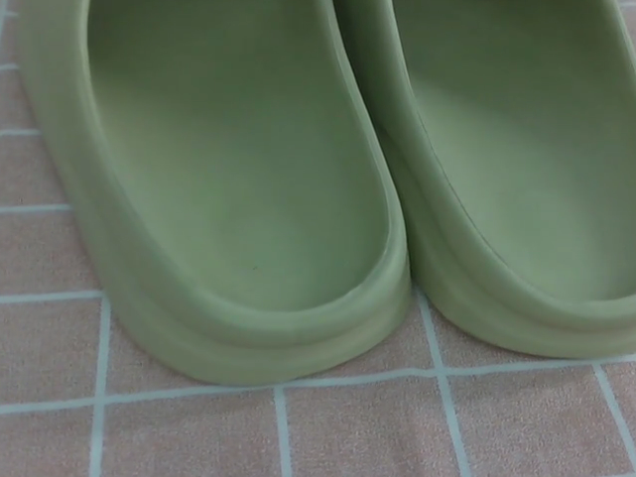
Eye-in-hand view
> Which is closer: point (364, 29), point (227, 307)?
point (227, 307)
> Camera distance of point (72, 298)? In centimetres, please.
27.2
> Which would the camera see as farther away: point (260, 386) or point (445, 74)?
point (445, 74)
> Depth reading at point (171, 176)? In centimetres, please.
28.7
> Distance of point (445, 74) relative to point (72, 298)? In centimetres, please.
15.7
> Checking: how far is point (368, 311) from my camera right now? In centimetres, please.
24.0
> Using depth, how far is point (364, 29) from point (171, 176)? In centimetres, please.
8.0
